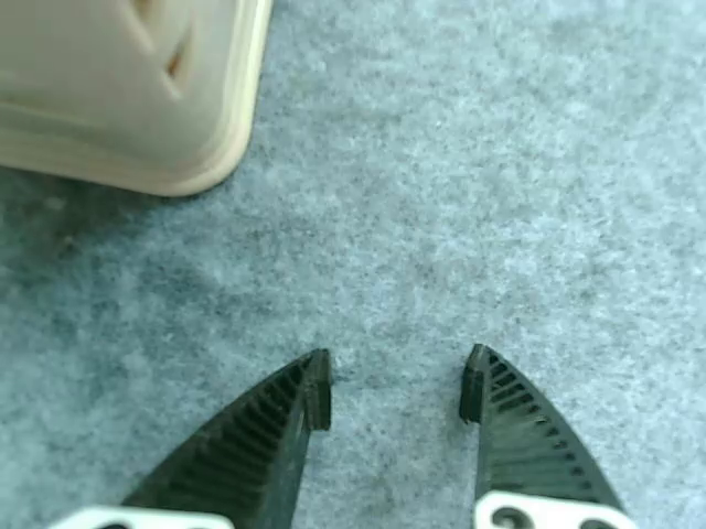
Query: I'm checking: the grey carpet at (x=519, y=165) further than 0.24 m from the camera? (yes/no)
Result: No
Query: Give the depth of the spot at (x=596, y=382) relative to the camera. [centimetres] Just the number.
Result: 14.2
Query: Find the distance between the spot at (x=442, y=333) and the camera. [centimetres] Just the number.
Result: 14.1
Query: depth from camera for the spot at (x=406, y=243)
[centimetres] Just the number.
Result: 14.2
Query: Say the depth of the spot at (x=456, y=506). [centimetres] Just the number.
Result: 13.8
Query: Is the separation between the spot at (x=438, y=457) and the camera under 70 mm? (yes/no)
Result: No
